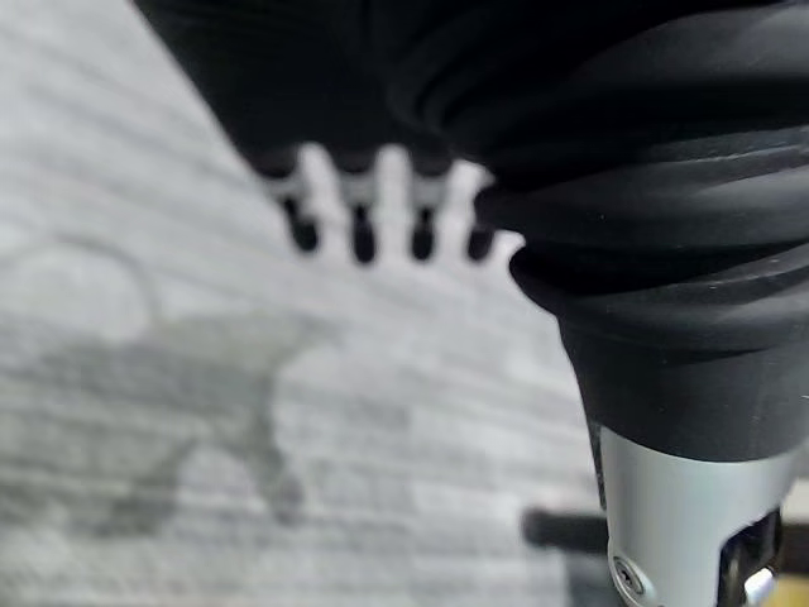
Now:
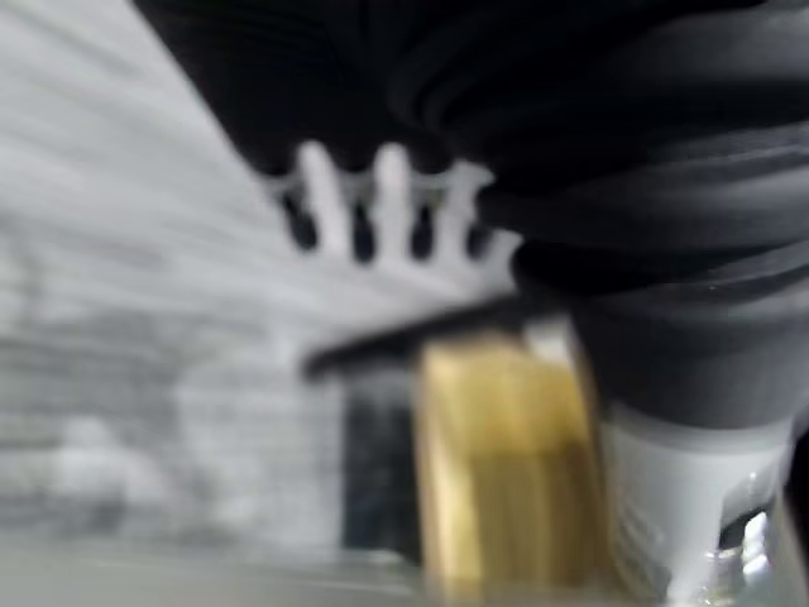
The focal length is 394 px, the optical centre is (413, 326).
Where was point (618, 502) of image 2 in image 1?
moved
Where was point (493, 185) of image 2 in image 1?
on the gripper
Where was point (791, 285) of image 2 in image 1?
on the gripper
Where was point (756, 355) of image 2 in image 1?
on the gripper
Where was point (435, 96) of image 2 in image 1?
on the gripper
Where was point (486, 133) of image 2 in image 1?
on the gripper
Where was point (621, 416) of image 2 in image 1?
on the gripper
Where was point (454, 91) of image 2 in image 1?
on the gripper
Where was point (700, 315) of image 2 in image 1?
on the gripper
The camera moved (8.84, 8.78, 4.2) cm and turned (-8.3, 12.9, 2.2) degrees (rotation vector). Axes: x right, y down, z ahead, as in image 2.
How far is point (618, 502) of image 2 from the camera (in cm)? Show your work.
In image 1: it moved, so can't triangulate
Depth: about 11.0 cm
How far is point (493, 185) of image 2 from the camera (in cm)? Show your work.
In image 1: it moves with the camera, so can't triangulate
Depth: about 8.4 cm
